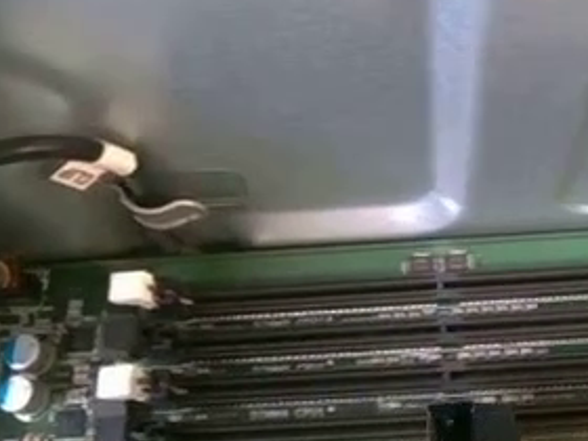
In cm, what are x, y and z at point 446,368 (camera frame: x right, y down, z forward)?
(3.4, 3.3, 18.4)

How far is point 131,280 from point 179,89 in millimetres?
54

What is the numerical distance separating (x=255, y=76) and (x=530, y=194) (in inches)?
2.72

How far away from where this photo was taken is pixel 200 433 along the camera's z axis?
0.187m

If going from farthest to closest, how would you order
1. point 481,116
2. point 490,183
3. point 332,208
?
point 332,208 > point 490,183 > point 481,116

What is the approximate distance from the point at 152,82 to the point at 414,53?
0.146 feet

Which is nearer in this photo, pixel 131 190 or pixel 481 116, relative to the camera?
pixel 481 116

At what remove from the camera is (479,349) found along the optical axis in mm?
184

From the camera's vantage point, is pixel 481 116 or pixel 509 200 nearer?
pixel 481 116

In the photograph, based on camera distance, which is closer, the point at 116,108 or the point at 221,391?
the point at 116,108

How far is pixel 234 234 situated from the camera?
0.665 feet

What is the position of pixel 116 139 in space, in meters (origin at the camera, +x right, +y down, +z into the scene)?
(-0.033, -0.015, 0.162)

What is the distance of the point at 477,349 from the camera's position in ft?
0.604

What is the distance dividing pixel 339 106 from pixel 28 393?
96mm

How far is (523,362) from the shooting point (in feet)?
0.595

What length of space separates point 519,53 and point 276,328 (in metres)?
0.093

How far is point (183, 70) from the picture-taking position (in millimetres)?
140

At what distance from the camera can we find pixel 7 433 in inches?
7.70

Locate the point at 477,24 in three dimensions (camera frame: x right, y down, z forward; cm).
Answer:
(2.8, -3.0, 12.1)

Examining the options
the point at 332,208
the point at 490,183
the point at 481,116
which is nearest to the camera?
the point at 481,116

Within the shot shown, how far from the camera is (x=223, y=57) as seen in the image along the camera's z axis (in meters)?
0.137

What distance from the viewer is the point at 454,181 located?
17.4cm

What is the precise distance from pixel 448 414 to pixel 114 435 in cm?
6.9
